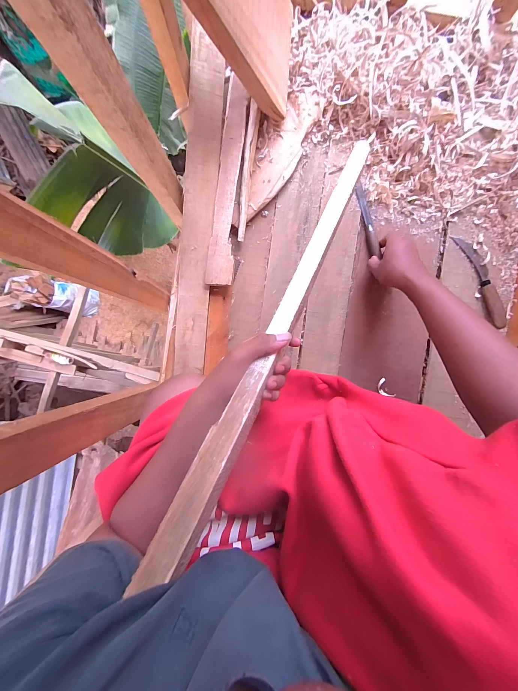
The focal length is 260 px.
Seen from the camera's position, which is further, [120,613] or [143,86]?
[143,86]

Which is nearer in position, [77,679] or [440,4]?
[77,679]

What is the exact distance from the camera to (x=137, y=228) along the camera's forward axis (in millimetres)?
995

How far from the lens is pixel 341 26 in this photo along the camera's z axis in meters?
0.492

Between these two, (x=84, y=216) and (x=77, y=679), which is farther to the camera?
(x=84, y=216)

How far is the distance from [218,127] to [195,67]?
10.9 centimetres

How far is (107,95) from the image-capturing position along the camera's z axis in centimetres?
29.0

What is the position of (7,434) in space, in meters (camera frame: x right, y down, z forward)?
(-0.223, 0.079, 0.233)

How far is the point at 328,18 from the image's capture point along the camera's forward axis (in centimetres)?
50.6

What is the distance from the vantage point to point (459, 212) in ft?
1.754

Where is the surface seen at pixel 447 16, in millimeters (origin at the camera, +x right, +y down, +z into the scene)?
(359, -627, 502)

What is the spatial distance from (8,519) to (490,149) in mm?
2100

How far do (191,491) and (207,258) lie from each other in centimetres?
38.8

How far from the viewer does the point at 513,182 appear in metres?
0.523

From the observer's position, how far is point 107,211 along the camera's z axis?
80.1cm

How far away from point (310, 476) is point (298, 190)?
0.538 m

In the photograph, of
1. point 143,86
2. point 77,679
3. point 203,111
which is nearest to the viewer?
point 77,679

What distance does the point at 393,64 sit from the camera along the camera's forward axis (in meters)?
0.481

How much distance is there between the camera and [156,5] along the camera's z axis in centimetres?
36.7

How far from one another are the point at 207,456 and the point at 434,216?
2.050ft

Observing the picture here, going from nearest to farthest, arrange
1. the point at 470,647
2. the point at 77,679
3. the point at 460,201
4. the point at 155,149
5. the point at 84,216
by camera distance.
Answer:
the point at 470,647 → the point at 77,679 → the point at 155,149 → the point at 460,201 → the point at 84,216

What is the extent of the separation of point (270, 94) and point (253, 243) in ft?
0.816

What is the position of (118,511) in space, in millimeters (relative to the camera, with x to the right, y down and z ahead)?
(-185, 218, 346)
